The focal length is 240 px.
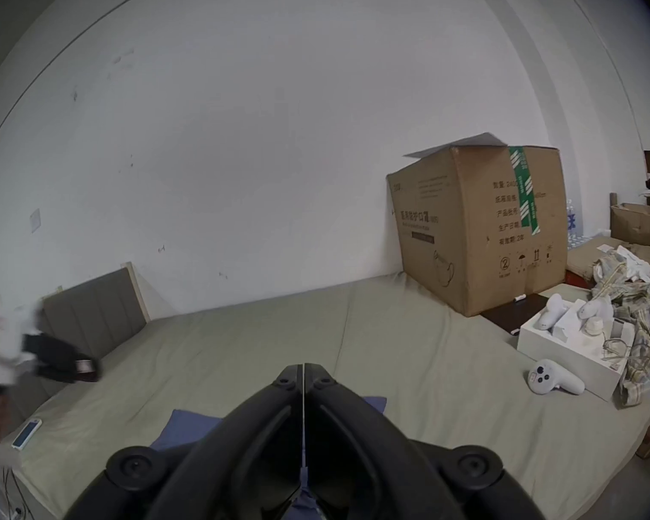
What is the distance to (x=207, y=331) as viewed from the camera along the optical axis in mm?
900

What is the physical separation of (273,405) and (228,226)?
3.905 feet

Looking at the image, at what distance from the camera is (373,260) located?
4.020 feet

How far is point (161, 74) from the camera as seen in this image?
0.940m

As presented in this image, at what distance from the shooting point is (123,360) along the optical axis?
0.690 meters

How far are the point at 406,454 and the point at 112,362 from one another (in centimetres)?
114.5

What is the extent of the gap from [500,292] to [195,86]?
1.673 m

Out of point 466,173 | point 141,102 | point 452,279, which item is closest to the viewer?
point 466,173

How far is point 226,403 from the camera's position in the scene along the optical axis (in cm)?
45.5

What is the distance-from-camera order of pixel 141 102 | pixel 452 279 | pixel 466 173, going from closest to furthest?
pixel 466 173 < pixel 452 279 < pixel 141 102

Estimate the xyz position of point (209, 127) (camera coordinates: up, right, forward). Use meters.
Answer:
(0.697, -0.585, 1.042)

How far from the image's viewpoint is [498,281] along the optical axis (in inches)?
24.75

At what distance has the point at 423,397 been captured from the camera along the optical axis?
396 mm

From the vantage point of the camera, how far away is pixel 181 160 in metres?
1.062

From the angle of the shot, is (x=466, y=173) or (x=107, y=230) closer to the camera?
(x=466, y=173)

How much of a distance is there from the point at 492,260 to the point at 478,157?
0.294 m

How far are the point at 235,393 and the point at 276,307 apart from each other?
0.577 meters

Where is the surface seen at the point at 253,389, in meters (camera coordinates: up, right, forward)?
(-0.308, -0.165, 0.503)

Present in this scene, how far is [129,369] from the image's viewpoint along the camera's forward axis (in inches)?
24.45

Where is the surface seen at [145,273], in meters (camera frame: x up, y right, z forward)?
(-0.071, -1.041, 1.155)

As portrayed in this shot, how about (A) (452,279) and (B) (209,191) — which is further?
(B) (209,191)

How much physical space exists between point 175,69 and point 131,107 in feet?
1.181

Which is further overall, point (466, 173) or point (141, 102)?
point (141, 102)
